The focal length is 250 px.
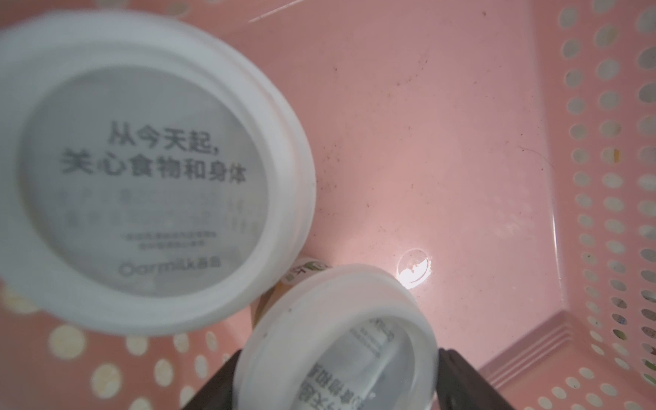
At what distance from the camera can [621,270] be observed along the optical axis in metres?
0.147

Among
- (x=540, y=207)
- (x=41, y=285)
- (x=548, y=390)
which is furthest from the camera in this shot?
(x=548, y=390)

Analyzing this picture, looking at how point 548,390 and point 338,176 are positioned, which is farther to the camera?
point 548,390

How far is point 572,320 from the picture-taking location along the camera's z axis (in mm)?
198

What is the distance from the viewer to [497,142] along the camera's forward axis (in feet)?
0.502

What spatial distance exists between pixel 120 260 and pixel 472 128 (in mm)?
170

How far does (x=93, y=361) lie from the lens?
0.070m

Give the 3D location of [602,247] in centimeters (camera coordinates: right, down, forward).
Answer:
(17.7, 2.5, 15.3)

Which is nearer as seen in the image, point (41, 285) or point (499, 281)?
point (41, 285)

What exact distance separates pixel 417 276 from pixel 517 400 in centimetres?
15.3

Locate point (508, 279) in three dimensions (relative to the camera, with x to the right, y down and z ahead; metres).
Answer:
(0.134, 0.052, 0.180)

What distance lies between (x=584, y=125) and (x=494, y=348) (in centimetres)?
16.1

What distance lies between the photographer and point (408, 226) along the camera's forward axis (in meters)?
0.152

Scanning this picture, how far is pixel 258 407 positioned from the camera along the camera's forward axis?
0.064 m

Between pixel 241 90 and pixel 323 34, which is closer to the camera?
pixel 241 90

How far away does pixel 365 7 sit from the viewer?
0.123m

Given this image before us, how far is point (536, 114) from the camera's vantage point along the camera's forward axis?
0.512 ft

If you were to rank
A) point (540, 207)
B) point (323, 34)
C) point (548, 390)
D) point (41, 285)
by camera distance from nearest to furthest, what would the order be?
point (41, 285) < point (323, 34) < point (540, 207) < point (548, 390)

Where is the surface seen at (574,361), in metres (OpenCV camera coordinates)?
(0.212, 0.126, 0.202)

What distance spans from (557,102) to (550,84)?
0.011m

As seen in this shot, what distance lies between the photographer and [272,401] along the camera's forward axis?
62mm

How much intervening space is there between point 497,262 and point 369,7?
0.171m

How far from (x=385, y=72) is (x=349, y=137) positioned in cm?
3.6
